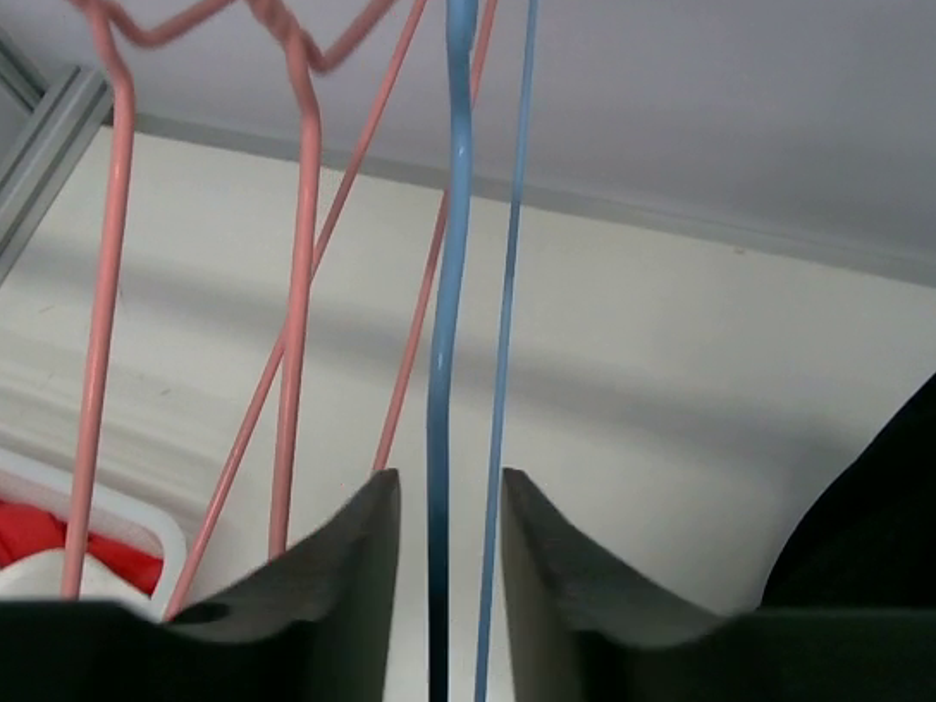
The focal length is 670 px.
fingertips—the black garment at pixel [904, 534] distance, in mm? 259 mm
